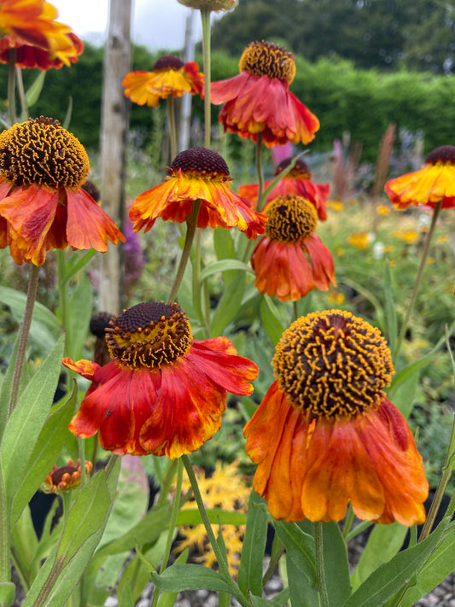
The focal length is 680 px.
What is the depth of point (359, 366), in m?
0.122
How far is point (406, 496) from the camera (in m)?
0.117
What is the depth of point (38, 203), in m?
0.141
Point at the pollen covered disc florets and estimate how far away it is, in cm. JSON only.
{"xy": [333, 364], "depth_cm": 12.1}
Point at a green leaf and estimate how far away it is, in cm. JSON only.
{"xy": [43, 454], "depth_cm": 15.6}
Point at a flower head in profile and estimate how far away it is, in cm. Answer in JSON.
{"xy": [334, 428], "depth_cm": 12.0}
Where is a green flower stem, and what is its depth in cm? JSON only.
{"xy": [417, 279], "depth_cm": 19.0}
